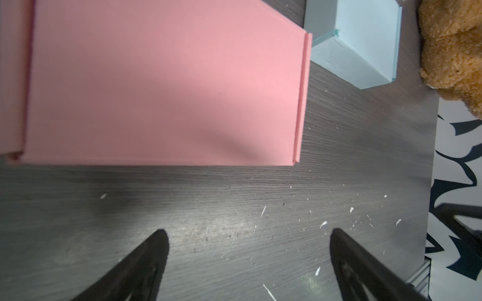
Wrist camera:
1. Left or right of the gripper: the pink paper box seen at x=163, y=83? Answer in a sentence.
To reach the pink paper box seen at x=163, y=83, the hand has to go left.
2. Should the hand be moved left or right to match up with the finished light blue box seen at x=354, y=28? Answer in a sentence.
Relative to the gripper, the finished light blue box seen at x=354, y=28 is on the right.
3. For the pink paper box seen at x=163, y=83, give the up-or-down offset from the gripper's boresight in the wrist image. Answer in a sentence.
In the gripper's frame, the pink paper box seen at x=163, y=83 sits relative to its pointing line, up or down, at 7.5 cm up.
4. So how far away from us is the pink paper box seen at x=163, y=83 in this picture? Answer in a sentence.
Judging by eye, the pink paper box seen at x=163, y=83 is 8.6 cm from the camera.
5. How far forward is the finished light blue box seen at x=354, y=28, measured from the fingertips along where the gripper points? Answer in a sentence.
The axial distance from the jaws to the finished light blue box seen at x=354, y=28 is 14.2 cm.
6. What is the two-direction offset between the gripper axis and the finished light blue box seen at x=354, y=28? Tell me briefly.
The gripper should go 11.3 cm right and 10.9 cm up.
